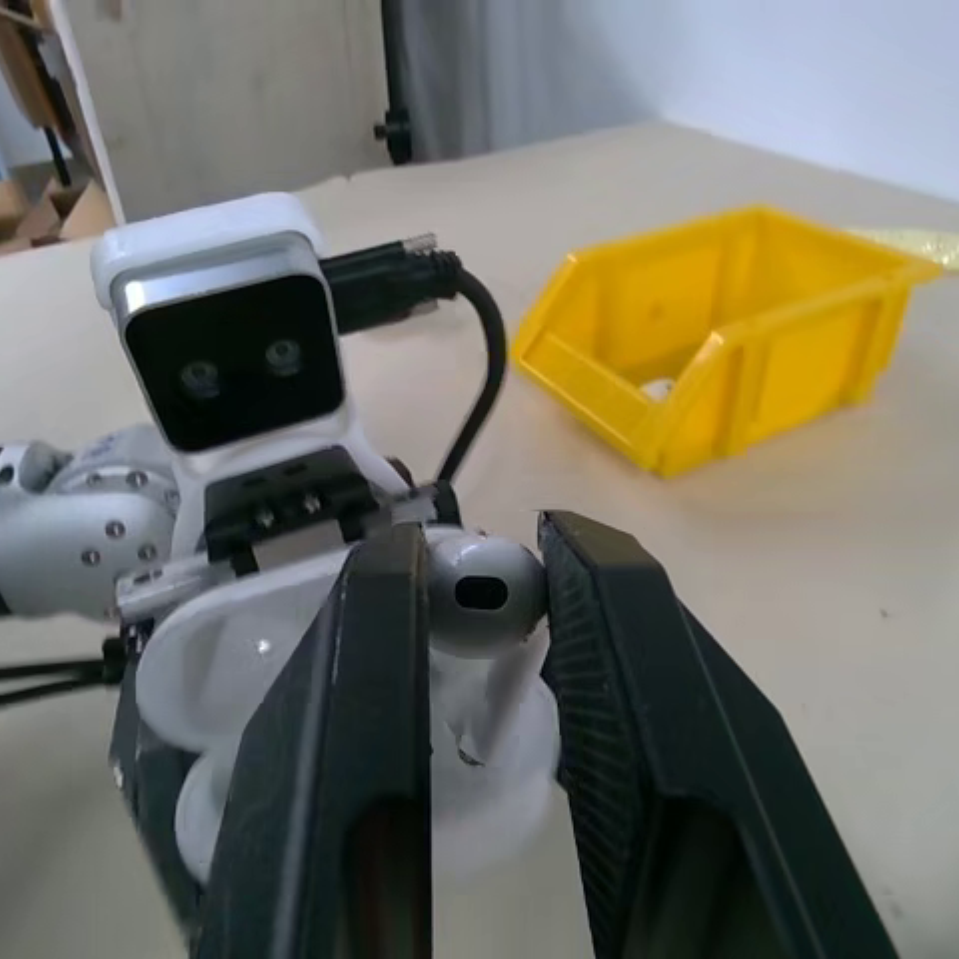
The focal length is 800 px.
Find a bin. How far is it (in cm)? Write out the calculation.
Pixel: (808, 344)
Opposite edges: (542, 384), (910, 289)
Size in the image = √((910 - 542)² + (384 - 289)²) = 380 px
Actual size ≈ 17.8 cm
Depth = focal length · actual size / size in the image = 800 · 17.8 / 380 = 37.5 cm
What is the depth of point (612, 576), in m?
0.076
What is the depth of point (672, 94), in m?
0.886
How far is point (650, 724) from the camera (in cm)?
6.2
